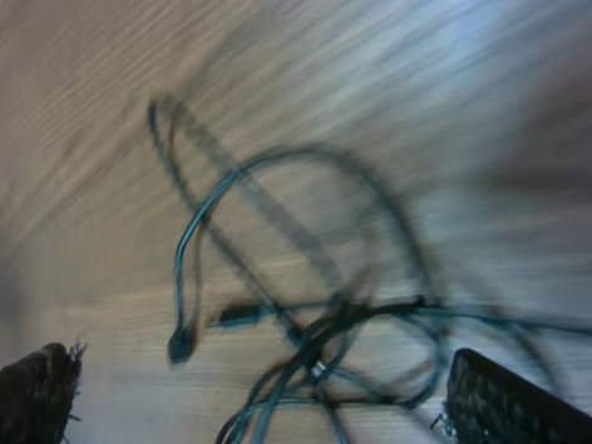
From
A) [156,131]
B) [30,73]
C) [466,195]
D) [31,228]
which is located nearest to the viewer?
[466,195]

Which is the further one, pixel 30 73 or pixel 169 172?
pixel 30 73

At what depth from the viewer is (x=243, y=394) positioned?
28.5 centimetres

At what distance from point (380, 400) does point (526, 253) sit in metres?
0.117

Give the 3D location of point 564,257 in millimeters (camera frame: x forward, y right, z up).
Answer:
(165, 106, -14)

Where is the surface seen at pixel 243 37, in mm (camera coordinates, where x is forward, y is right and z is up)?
(189, -25, 88)

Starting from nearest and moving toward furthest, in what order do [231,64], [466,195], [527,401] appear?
[527,401]
[466,195]
[231,64]

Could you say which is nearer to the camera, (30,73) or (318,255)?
(318,255)

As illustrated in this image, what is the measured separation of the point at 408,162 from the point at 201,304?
168mm

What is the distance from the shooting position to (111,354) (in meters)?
0.347

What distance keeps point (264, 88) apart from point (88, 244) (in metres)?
0.202

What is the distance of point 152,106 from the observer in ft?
0.744

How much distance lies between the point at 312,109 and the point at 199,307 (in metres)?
0.159

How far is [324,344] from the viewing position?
0.772ft

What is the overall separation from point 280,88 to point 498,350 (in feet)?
0.523

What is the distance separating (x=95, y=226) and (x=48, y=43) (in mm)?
127

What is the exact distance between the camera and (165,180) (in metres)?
0.243

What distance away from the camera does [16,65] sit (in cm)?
26.7

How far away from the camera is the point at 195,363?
297 mm

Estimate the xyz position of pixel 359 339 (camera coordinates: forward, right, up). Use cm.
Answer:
(22.3, 3.4, -6.5)

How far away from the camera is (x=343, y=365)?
0.235 m

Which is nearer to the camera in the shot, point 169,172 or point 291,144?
point 291,144

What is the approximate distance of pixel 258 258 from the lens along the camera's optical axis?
0.766 ft
